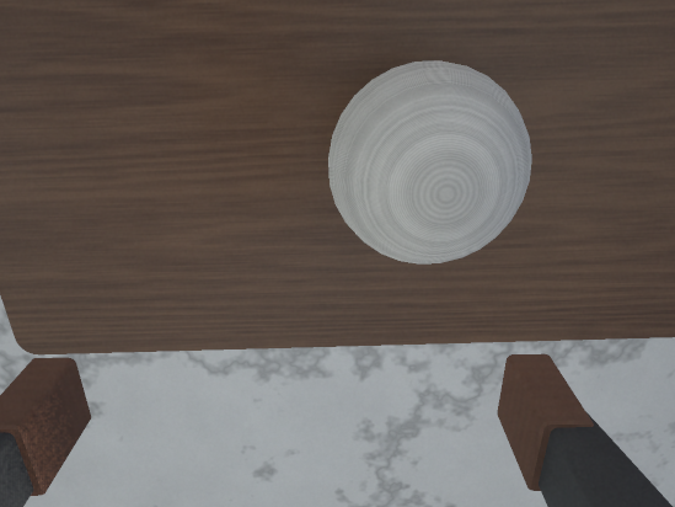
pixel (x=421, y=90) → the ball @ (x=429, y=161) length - 2.1 centimeters
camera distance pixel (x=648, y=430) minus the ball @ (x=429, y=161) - 12.4 centimeters
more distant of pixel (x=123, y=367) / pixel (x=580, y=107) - pixel (x=123, y=367)
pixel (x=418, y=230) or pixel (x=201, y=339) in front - pixel (x=418, y=230)
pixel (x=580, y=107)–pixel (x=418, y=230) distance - 10.0 centimeters
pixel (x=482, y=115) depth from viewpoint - 13.8 centimeters
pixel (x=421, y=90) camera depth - 14.0 centimeters
